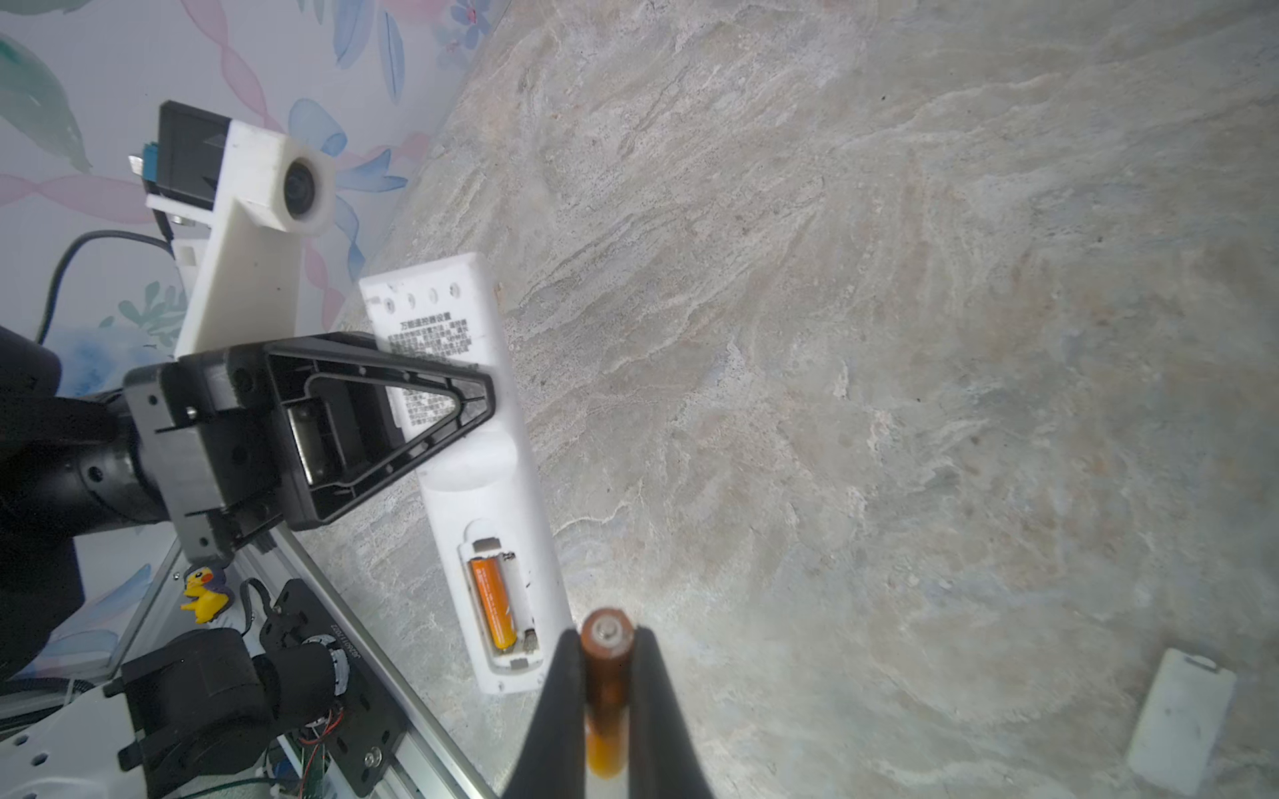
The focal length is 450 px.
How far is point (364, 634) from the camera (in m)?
0.427
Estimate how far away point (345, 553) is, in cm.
45.5
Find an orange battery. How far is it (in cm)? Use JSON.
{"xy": [486, 567], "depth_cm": 19.2}
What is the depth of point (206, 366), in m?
0.145
